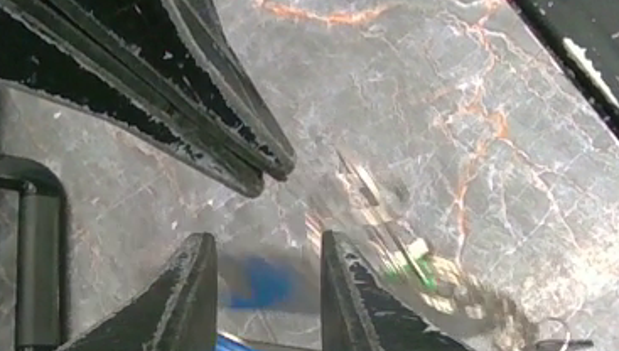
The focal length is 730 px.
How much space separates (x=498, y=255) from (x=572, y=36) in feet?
0.40

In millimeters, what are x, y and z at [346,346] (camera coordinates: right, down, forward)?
(5, 23, 101)

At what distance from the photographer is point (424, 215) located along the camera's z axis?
1.190 feet

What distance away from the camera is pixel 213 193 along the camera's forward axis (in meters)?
0.41

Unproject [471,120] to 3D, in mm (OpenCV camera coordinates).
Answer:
(82, -28, 374)

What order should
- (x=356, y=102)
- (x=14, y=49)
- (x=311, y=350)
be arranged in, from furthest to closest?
1. (x=356, y=102)
2. (x=311, y=350)
3. (x=14, y=49)

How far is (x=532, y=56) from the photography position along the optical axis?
0.38 m

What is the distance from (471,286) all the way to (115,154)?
0.727 ft

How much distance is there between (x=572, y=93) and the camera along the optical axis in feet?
1.19

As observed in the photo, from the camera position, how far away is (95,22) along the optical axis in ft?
0.33

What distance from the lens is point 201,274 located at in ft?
0.40

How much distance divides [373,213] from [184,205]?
4.25 inches

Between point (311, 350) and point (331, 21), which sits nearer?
point (311, 350)

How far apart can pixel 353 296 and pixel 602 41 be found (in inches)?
12.06

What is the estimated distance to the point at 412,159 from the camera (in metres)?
0.38

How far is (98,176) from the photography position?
43.2 centimetres

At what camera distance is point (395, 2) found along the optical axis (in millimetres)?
414

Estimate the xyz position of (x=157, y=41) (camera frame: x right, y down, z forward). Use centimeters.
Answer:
(-2.3, -2.0, 10.7)

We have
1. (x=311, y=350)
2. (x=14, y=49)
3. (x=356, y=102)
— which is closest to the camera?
(x=14, y=49)

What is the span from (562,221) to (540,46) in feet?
0.31

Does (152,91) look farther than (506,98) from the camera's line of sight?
No

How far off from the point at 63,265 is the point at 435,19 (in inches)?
9.94

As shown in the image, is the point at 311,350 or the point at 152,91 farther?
the point at 311,350
